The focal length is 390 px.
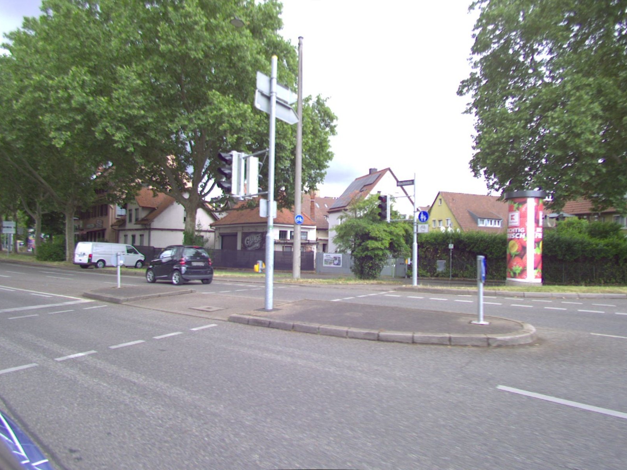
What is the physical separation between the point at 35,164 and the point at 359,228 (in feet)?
93.7

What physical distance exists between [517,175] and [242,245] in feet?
78.1

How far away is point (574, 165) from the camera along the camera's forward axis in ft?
61.1

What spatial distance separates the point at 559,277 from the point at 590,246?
2.93 metres

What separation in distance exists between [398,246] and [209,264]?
37.4 ft

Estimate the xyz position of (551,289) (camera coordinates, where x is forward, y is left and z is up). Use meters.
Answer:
(12.61, -7.72, -1.73)

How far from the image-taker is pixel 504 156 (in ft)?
66.8

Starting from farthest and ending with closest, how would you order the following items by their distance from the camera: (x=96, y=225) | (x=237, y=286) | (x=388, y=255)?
(x=96, y=225), (x=388, y=255), (x=237, y=286)

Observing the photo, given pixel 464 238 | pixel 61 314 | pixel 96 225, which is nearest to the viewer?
pixel 61 314

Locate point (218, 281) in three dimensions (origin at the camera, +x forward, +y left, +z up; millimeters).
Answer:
(14981, 3611, -1707)

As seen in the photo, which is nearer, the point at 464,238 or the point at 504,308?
the point at 504,308

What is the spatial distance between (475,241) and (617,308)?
1903 centimetres

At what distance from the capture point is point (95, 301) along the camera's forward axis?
1054 cm

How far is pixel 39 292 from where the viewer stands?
1307 centimetres

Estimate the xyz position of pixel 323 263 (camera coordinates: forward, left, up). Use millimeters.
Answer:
(31408, -822, -2235)

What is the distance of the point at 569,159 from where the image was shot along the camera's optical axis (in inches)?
648

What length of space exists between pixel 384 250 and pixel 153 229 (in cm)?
2554

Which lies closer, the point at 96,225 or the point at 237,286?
the point at 237,286

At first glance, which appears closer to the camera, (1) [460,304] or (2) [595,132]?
(1) [460,304]

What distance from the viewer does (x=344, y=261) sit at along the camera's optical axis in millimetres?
31097

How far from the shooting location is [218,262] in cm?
1491

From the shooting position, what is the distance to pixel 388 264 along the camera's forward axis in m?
22.1

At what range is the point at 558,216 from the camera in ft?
62.6
